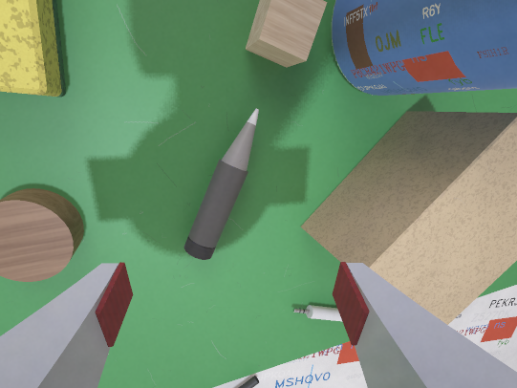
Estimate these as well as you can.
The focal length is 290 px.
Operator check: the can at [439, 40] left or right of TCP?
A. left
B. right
B

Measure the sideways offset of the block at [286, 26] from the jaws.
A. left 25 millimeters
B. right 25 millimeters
B

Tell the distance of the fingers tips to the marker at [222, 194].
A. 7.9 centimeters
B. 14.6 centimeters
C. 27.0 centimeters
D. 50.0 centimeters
A

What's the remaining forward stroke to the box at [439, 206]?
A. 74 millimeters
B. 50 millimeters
B

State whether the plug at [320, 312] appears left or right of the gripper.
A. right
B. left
A

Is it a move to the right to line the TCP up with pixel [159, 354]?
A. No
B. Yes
A

